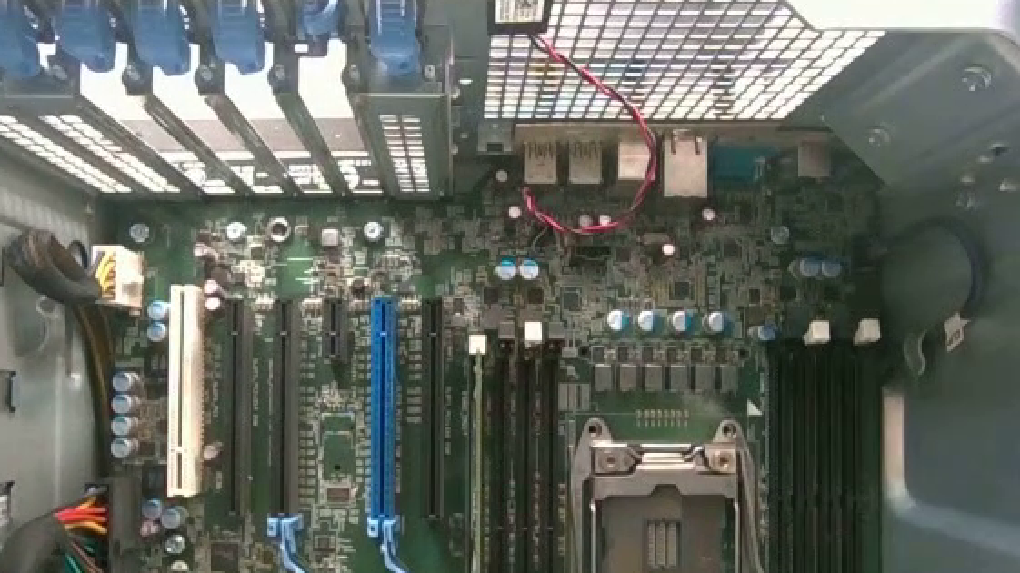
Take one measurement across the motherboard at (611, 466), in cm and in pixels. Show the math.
Physical span ~ 31.2 cm
Opposite edges: (139, 470), (877, 464)
Apparent span = sqrt((877 - 139)**2 + (470 - 464)**2) = 738 px
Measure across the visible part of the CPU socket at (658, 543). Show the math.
Physical span ~ 7.6 cm
Opposite edges: (573, 543), (755, 543)
Apparent span = 755 - 573 = 182 px
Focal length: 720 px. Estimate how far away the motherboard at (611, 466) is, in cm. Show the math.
Depth = focal length * physical span / apparent span = 720 * 31.2 / 738 = 30.4 cm
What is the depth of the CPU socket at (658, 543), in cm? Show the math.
Depth = focal length * physical span / apparent span = 720 * 7.6 / 182 = 30.1 cm
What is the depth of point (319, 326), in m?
0.306
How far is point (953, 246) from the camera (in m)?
0.256
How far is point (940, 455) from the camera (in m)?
0.269
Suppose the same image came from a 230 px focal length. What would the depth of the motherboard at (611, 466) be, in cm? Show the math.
Depth = focal length * physical span / apparent span = 230 * 31.2 / 738 = 9.7 cm
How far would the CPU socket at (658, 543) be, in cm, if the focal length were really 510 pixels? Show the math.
Depth = focal length * physical span / apparent span = 510 * 7.6 / 182 = 21.3 cm
